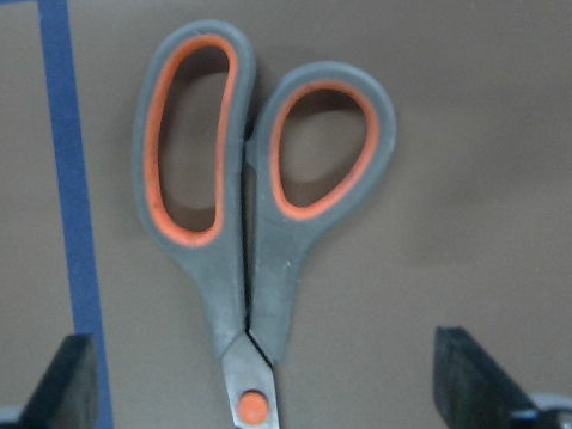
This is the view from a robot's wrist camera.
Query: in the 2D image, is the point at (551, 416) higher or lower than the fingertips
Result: lower
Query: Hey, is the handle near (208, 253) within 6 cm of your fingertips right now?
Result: yes
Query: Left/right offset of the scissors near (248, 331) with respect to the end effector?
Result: left: 0.3 cm
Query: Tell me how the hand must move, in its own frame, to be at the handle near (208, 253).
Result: left: 1.6 cm, then up: 2.4 cm, then forward: 1.1 cm
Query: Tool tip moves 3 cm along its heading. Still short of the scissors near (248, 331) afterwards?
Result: no
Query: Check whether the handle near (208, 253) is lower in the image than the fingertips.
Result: no
